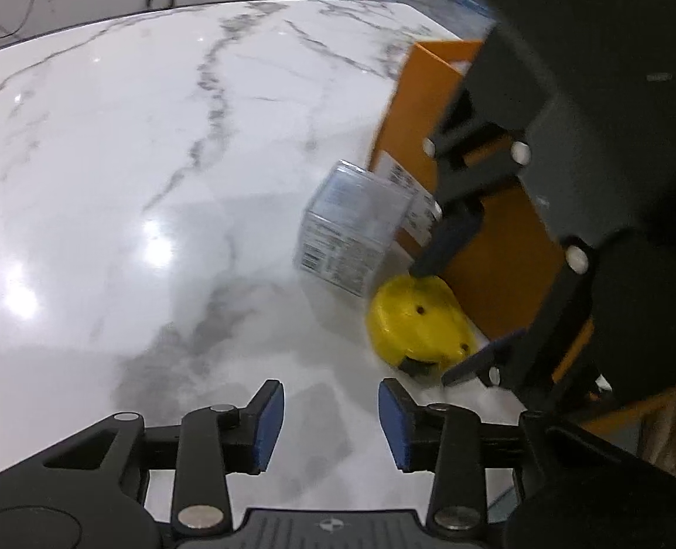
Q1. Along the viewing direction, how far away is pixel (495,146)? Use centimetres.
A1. 18.1 centimeters

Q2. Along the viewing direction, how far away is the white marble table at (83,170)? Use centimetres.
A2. 25.6 centimeters

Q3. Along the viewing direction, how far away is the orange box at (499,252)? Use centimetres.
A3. 21.3 centimeters

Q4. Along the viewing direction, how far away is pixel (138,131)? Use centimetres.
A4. 28.9 centimeters

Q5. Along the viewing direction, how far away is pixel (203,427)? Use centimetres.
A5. 9.4 centimeters

